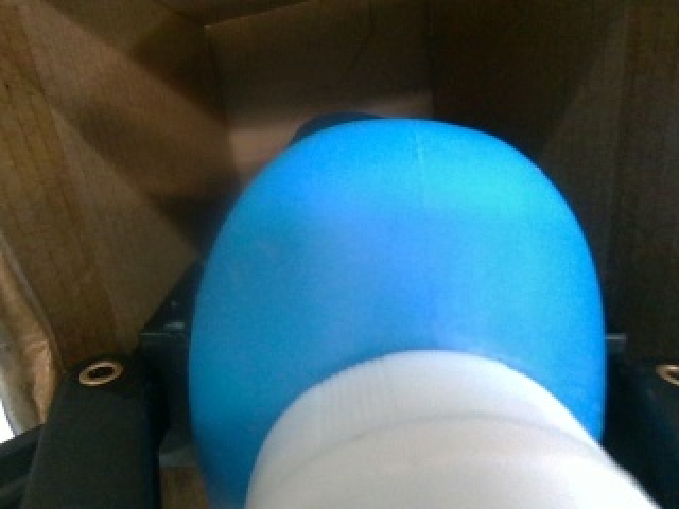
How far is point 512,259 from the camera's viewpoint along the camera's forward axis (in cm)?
7.4

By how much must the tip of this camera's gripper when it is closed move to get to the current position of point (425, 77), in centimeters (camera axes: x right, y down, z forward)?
(3.9, -9.6, 11.8)

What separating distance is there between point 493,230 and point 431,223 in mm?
10

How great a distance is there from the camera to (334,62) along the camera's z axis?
22.8cm

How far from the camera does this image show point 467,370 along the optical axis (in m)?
0.06

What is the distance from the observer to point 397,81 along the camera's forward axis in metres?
0.23

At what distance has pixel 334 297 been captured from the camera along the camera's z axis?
7.0cm

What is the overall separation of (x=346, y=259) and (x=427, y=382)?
2.1 centimetres

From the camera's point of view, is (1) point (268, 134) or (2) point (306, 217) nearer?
(2) point (306, 217)

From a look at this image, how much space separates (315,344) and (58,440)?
0.04 m

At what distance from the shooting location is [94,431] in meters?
0.07

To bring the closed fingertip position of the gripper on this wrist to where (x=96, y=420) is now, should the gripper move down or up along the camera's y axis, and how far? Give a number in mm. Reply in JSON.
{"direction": "down", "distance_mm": 17}

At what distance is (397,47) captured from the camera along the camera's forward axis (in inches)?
8.95

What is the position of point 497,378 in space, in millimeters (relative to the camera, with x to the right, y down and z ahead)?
(21, 17, 64)

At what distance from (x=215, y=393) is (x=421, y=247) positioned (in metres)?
0.04

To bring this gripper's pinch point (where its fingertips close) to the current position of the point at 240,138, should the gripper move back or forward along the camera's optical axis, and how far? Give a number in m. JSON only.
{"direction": "forward", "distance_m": 0.121}

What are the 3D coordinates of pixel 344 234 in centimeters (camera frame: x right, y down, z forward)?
(0.1, -0.3, 7.1)

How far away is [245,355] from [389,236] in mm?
30

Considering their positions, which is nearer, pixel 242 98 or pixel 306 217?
pixel 306 217

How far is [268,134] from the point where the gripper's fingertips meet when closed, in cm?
14.6

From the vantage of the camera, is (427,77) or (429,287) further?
(427,77)

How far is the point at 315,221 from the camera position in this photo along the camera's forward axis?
2.82 inches

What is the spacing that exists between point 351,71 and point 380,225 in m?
0.18

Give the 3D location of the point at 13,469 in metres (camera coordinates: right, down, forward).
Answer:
(-0.053, 0.035, 0.071)

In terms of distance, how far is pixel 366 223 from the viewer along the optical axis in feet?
0.23
